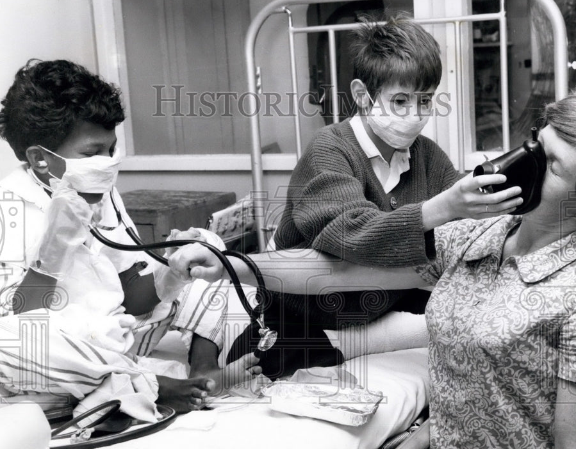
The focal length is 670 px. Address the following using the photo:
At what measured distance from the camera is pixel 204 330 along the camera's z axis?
1251 mm

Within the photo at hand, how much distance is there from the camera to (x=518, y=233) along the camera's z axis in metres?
0.94

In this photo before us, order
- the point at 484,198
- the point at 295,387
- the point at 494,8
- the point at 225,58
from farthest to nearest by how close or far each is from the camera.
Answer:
the point at 225,58, the point at 494,8, the point at 295,387, the point at 484,198

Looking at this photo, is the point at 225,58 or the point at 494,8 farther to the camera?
the point at 225,58

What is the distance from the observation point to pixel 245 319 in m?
1.28

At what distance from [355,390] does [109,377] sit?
38 cm

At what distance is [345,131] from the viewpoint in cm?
119

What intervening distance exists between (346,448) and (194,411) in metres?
0.25

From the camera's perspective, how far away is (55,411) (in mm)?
1009

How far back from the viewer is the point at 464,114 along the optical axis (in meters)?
1.57

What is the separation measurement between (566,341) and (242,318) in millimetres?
633

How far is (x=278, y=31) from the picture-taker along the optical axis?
5.71 ft

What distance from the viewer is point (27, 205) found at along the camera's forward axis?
104cm

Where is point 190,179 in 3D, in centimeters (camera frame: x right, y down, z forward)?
(-29, -13, 196)

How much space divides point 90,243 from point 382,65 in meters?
0.58

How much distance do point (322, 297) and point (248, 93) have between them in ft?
2.40

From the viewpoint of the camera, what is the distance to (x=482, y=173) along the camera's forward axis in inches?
34.4

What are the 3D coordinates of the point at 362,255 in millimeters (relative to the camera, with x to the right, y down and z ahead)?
(119, 50, 1060)

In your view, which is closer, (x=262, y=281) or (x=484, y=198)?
(x=484, y=198)

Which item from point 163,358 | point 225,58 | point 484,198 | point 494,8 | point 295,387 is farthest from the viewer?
point 225,58

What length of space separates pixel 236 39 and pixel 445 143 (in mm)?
666

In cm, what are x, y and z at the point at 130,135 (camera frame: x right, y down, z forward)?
(-45, -25, 191)

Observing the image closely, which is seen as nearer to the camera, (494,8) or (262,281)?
(262,281)
